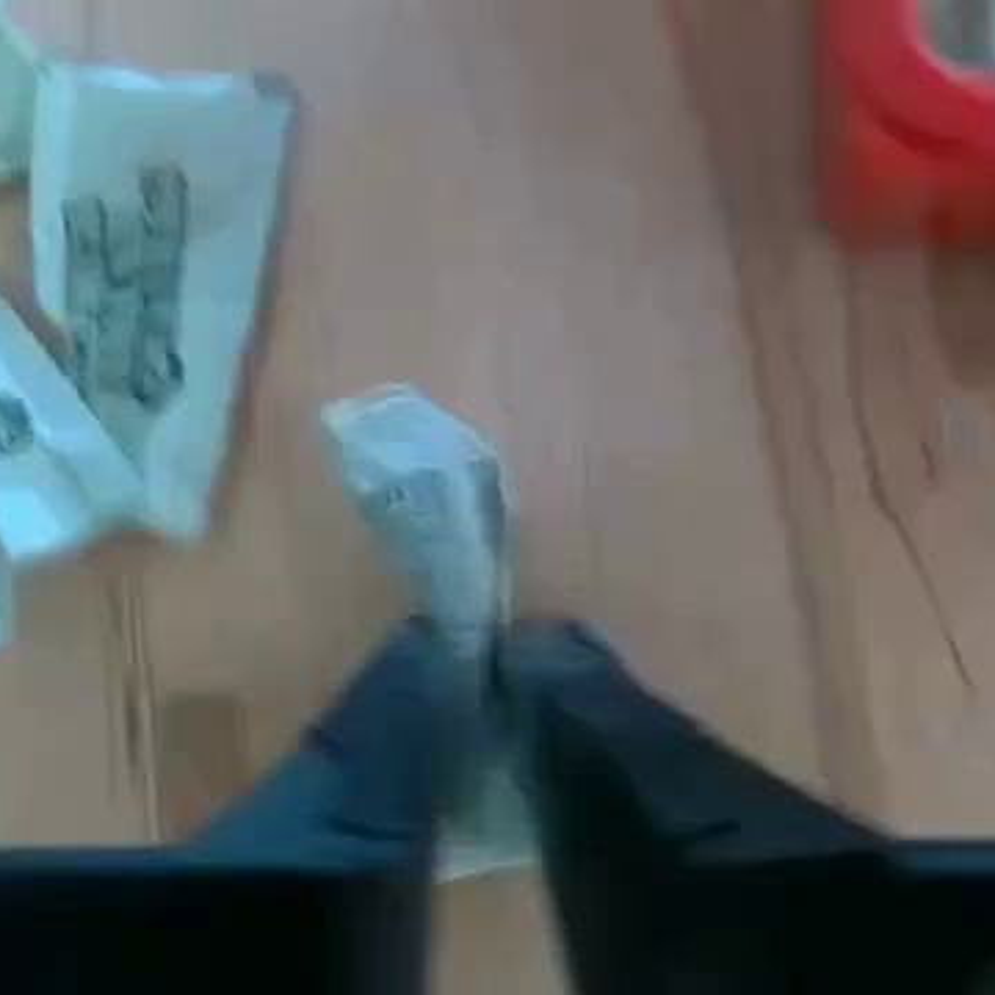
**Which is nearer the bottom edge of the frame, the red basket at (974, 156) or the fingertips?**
the fingertips

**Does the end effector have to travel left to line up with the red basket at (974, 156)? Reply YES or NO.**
NO

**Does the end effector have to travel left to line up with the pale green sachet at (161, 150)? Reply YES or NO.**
YES

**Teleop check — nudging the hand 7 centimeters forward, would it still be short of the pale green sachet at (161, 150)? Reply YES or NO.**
NO

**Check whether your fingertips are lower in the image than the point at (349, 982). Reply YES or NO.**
NO

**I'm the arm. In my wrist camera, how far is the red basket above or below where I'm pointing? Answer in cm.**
5.7 centimeters up

